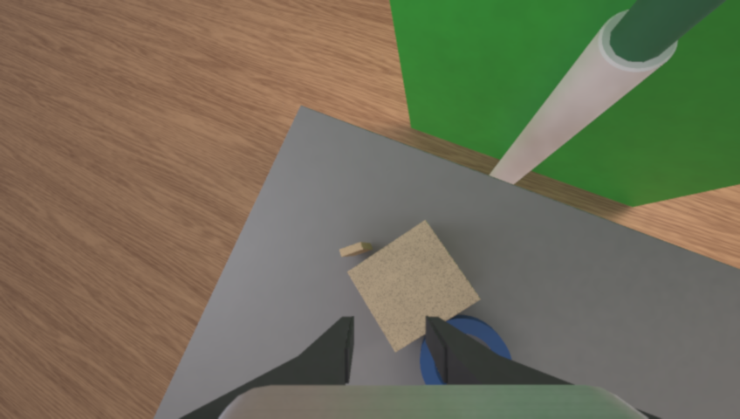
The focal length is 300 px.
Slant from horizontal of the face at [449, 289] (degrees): 0
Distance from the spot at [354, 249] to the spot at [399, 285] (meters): 0.071
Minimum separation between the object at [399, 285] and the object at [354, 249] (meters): 0.013
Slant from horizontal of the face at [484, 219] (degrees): 0
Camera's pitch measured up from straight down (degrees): 14
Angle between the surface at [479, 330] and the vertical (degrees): 90
